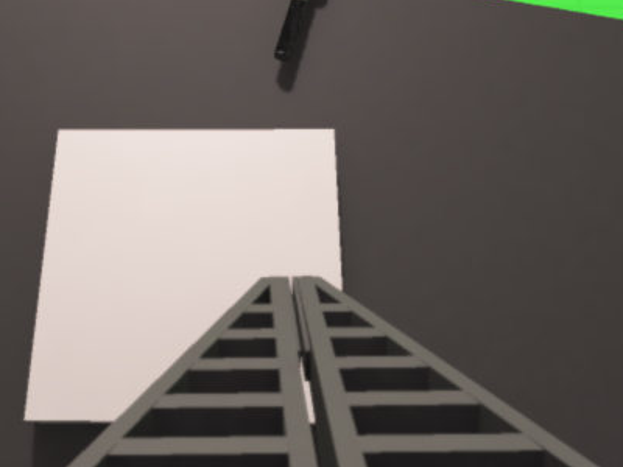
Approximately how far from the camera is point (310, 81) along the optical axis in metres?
0.238

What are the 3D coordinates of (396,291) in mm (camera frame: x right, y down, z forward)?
(25, 17, 218)

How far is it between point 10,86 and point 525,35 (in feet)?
0.599

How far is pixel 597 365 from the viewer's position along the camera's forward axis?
216 millimetres

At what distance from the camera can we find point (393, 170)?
9.06 inches

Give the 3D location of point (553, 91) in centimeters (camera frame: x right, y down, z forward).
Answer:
(8.2, -4.9, 24.4)

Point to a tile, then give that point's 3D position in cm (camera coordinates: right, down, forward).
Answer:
(167, 251), at (-4.3, 0.5, 20.6)

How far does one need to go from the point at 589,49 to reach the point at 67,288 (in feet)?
0.636

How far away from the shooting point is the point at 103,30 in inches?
9.40

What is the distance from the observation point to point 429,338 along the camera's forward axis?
8.43 inches

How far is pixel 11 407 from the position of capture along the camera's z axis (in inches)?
7.77

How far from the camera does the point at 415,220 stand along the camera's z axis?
22.5 cm

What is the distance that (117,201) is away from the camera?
209 mm
